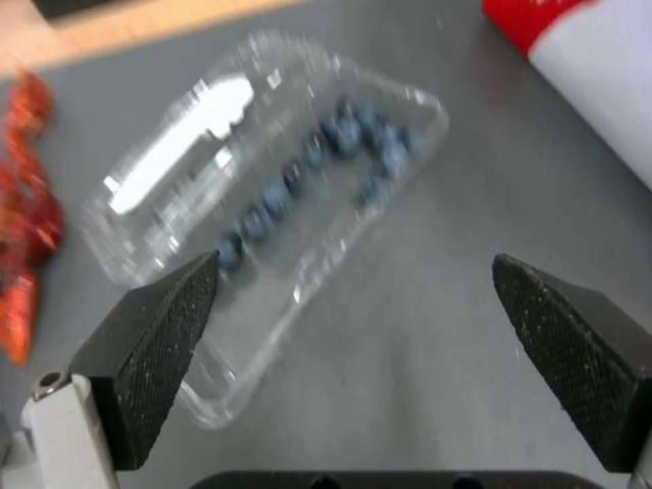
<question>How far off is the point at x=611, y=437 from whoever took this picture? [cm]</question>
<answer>7.2cm from the camera.</answer>
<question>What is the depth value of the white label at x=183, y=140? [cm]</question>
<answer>I'd estimate 25.2cm.</answer>
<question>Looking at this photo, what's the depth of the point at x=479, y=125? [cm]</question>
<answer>It's roughly 25.3cm from the lens.</answer>
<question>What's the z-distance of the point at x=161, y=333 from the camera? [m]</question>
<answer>The camera is 0.082m from the point at x=161, y=333.</answer>
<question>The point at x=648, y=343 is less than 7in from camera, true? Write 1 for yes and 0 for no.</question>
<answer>1</answer>
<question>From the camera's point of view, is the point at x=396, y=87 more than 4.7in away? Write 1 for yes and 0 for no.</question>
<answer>1</answer>
